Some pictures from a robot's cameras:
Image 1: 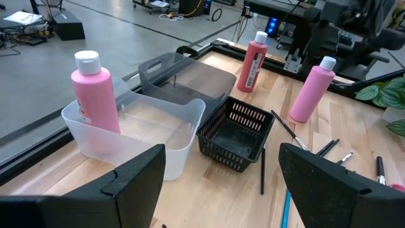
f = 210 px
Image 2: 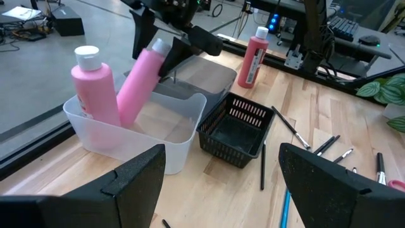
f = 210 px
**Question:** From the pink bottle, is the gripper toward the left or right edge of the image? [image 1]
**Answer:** left

